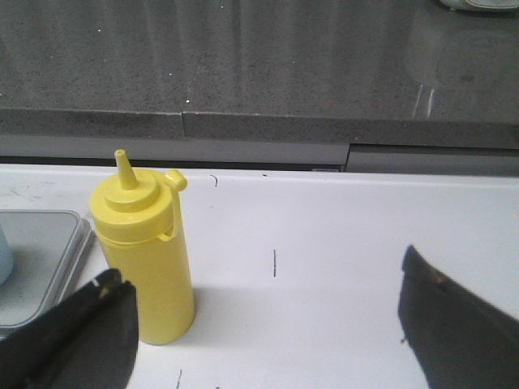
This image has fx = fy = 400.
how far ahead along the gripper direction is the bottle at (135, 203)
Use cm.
The bottle at (135, 203) is 15.2cm ahead.
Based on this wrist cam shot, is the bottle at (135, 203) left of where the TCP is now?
Yes.
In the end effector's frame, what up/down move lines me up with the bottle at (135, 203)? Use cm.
Go 3.6cm down.
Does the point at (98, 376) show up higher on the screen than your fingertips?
No.
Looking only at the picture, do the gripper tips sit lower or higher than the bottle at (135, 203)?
The gripper tips are lower in the picture.
